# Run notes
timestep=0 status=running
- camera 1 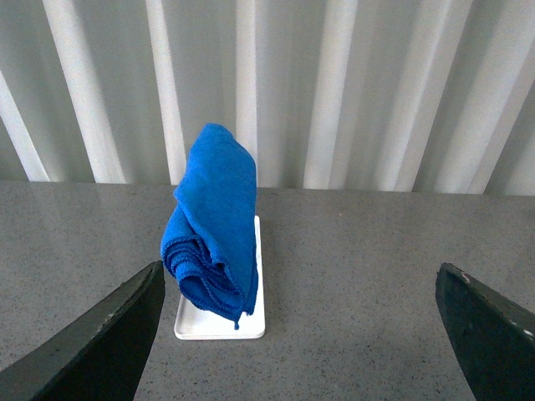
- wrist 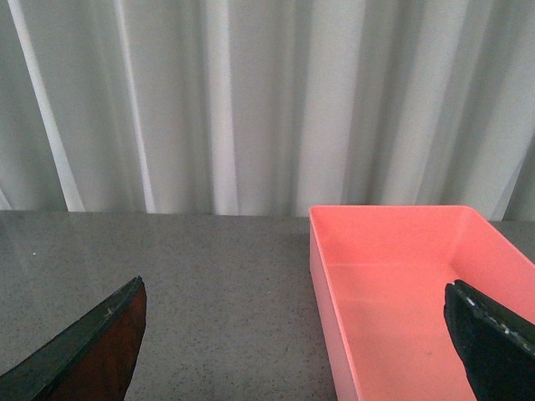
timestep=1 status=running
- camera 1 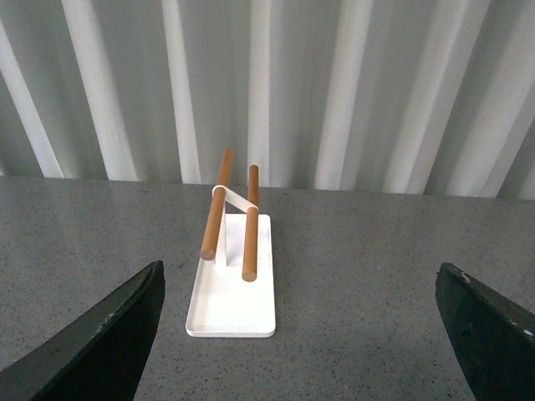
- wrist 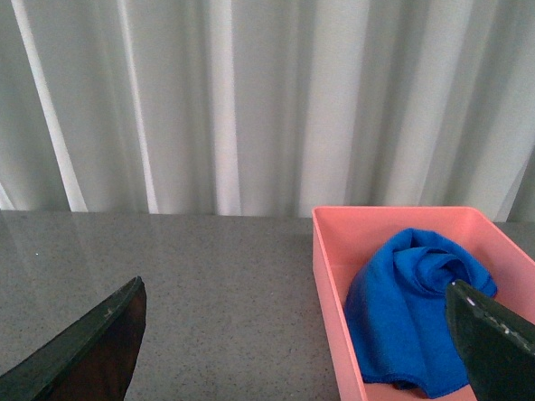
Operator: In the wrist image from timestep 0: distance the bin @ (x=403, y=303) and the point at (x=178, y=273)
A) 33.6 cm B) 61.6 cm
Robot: A)
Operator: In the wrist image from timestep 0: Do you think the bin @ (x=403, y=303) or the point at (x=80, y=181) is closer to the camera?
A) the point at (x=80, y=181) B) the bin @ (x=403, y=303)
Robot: B)
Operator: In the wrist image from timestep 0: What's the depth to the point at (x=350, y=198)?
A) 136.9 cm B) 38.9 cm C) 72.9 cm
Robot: C)
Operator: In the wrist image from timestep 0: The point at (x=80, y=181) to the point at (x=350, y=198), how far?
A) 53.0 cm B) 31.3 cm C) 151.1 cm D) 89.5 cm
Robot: A)
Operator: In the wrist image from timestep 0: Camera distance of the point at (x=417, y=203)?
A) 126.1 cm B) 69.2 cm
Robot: B)
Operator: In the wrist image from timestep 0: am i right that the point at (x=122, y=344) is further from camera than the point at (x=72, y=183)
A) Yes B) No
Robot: B)
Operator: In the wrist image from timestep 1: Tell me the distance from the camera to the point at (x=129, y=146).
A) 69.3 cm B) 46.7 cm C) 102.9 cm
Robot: A)
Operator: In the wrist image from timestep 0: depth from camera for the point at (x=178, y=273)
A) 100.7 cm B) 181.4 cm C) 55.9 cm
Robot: C)
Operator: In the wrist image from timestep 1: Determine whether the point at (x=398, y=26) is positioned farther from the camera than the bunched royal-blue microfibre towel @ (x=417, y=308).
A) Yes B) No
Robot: A)
